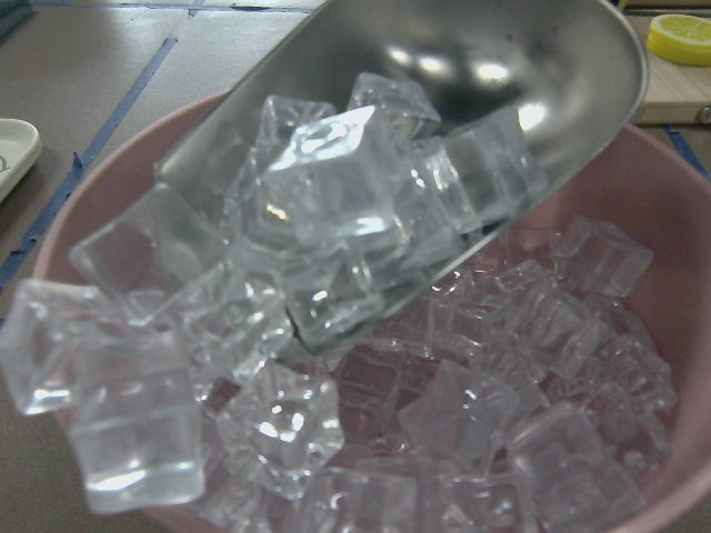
Input: Let me know the depth of point [262, 53].
Output: 447 mm
Input: How far away from the viewer does point [202, 48] sit?
Output: 453 mm
Input: Quick check: how far is point [262, 53] from point [202, 48]?
Output: 55 mm
Input: How far into the scene is point [508, 414], counting from the camera?
Output: 169 mm
Input: What distance separates point [200, 290] from the camera?
Output: 124 mm
